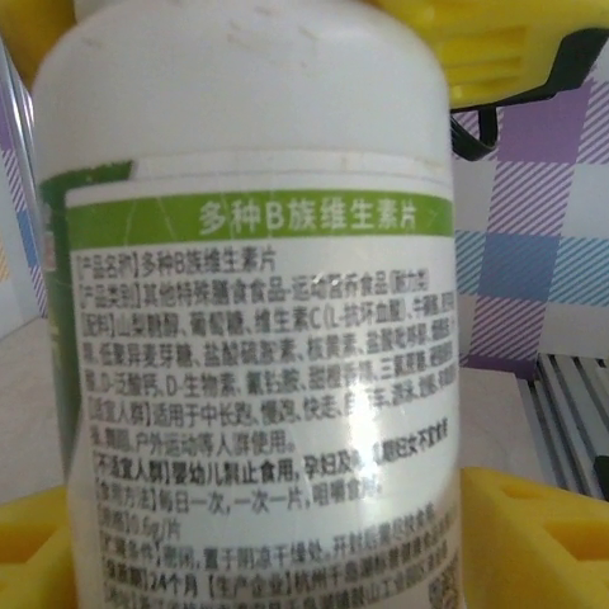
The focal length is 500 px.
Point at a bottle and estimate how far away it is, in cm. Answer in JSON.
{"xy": [244, 155], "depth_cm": 5.1}
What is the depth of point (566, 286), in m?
0.631
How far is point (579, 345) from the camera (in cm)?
65.6
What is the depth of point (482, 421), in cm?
53.9
